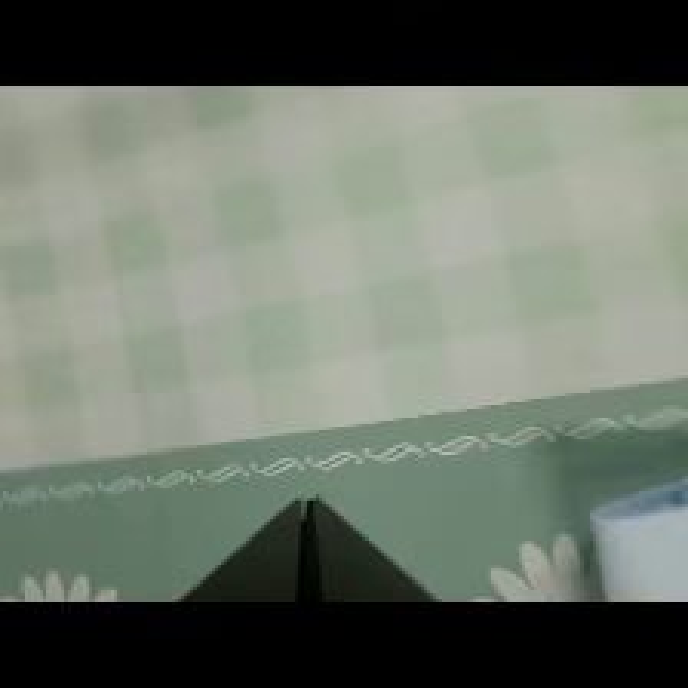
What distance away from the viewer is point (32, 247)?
0.474 m

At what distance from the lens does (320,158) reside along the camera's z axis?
1.382 ft

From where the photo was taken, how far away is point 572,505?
0.386 metres

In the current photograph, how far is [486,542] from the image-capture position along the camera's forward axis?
1.306 feet

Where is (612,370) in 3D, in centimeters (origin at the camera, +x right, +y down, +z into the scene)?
(16.9, -0.7, 38.0)

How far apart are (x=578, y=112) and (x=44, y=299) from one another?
34.6 centimetres

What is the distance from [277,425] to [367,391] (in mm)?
59

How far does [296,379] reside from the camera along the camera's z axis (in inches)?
16.76

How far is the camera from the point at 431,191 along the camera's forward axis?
0.404m

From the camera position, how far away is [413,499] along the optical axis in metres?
0.409

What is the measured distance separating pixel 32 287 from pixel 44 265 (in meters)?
0.017

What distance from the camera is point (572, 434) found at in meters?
0.385

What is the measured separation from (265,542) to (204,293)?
0.300 meters

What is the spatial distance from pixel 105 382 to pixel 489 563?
26.3 centimetres

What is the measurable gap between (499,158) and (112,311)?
0.255m

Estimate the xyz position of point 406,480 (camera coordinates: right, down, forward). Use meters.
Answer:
(0.063, 0.057, 0.410)

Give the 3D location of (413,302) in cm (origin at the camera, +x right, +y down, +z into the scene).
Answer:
(6.6, -4.6, 40.7)

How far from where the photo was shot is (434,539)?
0.406m
